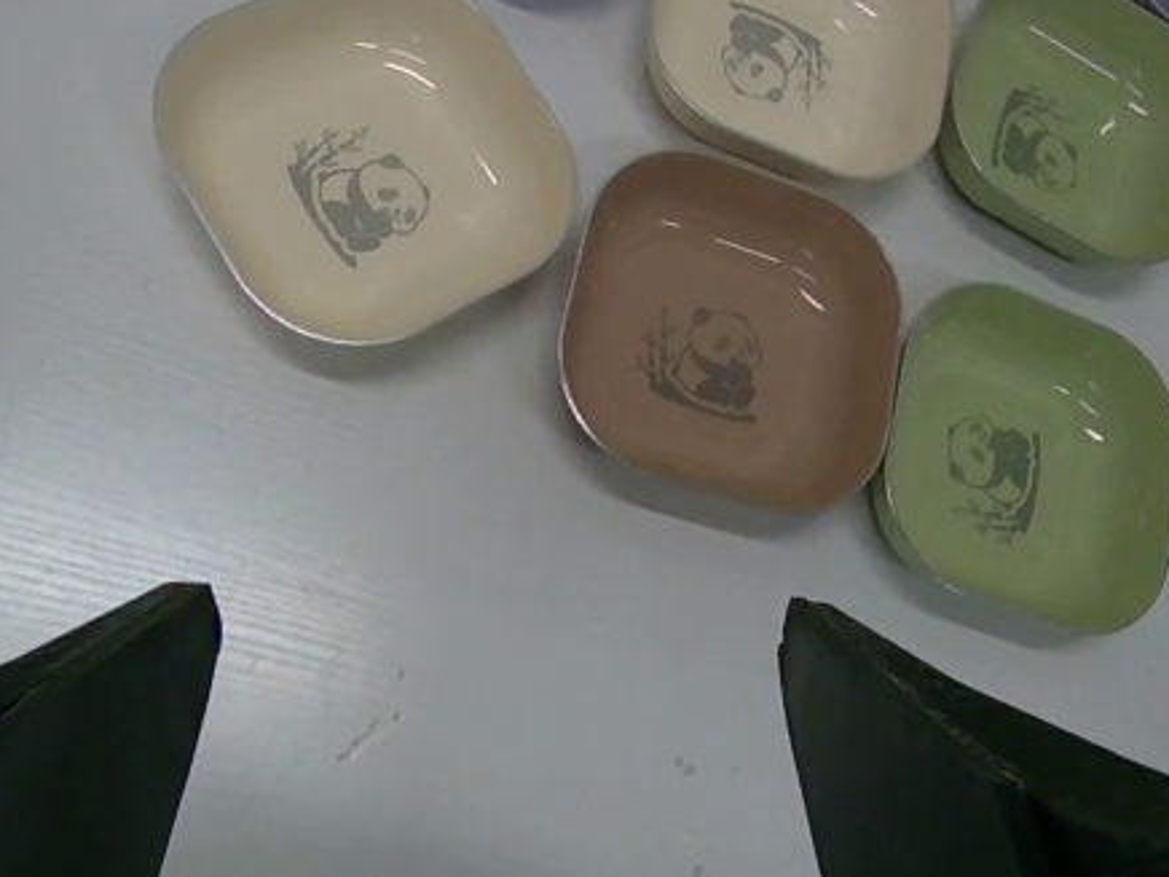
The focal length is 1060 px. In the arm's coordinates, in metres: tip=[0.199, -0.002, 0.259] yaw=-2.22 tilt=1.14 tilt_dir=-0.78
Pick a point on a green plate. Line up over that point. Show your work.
Green plate: at (1036, 446)
Spot straight below the gripper: (335, 699)
Gap right in the picture ≈ 0.315 m
Gap up in the picture ≈ 0.122 m
Picture right, in the arm's axes = (cos(yaw), sin(yaw)) = (cos(-2.22), sin(-2.22)) = (-0.605, -0.797)
Picture up, in the arm's axes = (-sin(yaw), cos(yaw)) = (0.797, -0.605)
Move = gap right × picture right + gap up × picture up = 0.315 × (-0.605, -0.797) + 0.122 × (0.797, -0.605) = (-0.093, -0.325) m
Target = tip + move = (0.199, -0.002) + (-0.093, -0.325) = (0.106, -0.327) m
Length of the move = √((-0.093)² + (-0.325)²) = 0.338 m
Lined up before the move (within 0.02 m)? 0.338 ≥ 0.02, so no
